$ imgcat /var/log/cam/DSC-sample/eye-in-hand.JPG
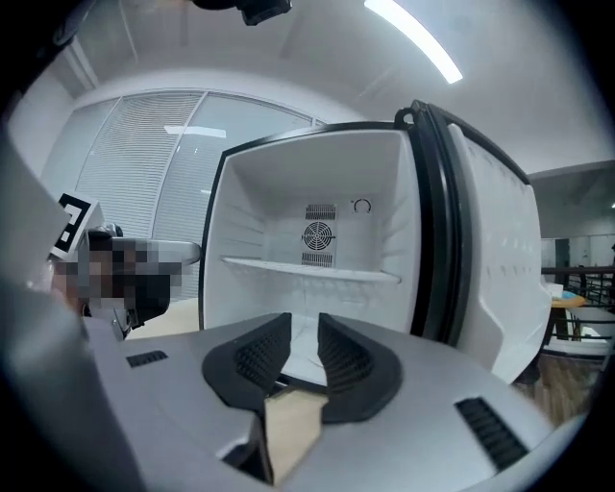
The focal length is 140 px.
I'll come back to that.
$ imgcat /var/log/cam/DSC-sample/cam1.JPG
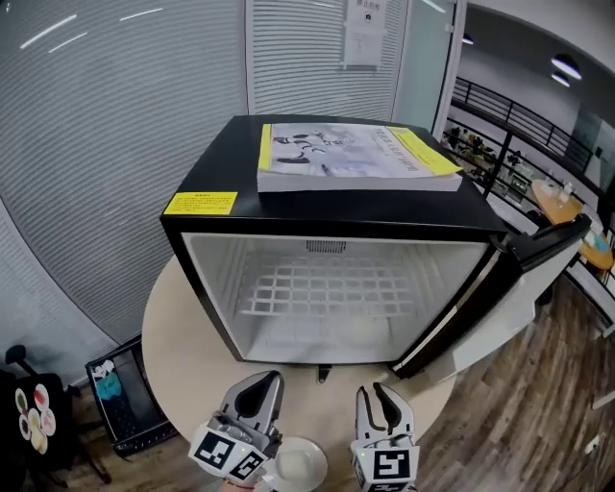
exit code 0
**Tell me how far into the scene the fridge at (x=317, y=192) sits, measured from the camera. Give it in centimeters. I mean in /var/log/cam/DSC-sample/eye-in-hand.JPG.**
around 41.7 cm

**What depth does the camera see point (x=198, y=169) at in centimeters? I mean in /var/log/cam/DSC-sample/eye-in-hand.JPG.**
around 84.3 cm

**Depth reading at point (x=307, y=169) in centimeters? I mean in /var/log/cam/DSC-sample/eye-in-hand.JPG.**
around 31.3 cm

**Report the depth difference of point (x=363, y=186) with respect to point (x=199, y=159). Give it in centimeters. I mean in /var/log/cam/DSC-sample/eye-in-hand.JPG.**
around -49.9 cm

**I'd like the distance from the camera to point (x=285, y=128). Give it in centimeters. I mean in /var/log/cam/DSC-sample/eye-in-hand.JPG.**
around 112.8 cm

